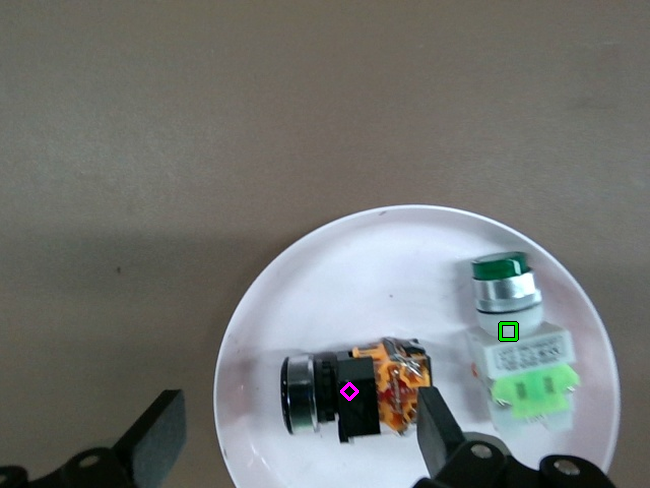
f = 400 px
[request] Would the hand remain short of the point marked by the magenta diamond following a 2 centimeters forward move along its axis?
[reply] No.
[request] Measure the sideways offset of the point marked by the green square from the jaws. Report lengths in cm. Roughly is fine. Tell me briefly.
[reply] Approximately 9 centimeters to the right.
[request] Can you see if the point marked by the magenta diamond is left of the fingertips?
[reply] No.
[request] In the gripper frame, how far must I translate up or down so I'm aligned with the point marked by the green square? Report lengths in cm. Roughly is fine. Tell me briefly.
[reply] Shift 3 centimeters up to line up.
